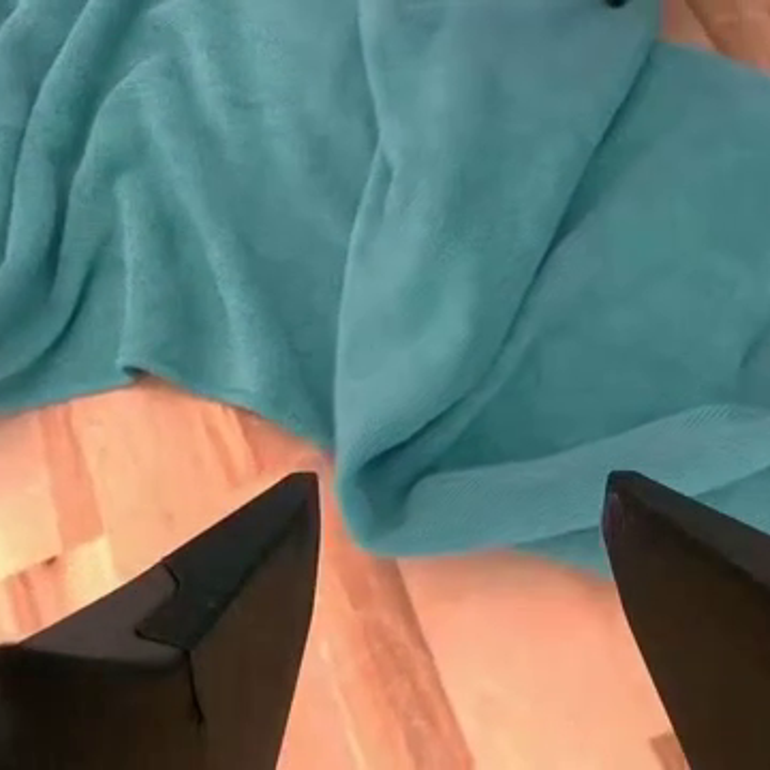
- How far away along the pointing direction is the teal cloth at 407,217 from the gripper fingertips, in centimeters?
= 13.5
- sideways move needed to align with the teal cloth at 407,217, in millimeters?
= left: 11
